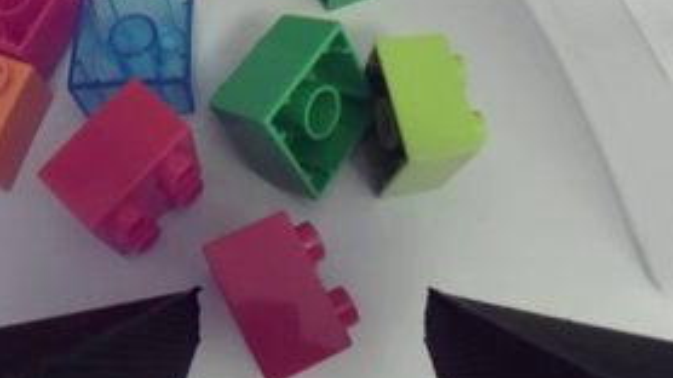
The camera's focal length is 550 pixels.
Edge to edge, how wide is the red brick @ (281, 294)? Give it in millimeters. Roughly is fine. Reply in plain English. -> I'd say 20 millimetres.
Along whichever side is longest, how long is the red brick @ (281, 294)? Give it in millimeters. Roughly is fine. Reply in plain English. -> About 32 millimetres, I think.
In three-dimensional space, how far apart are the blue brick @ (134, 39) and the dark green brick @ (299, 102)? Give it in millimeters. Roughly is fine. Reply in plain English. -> Roughly 48 millimetres in a straight line.
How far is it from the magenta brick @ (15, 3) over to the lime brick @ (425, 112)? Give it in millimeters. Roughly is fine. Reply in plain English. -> It comes to 119 millimetres.
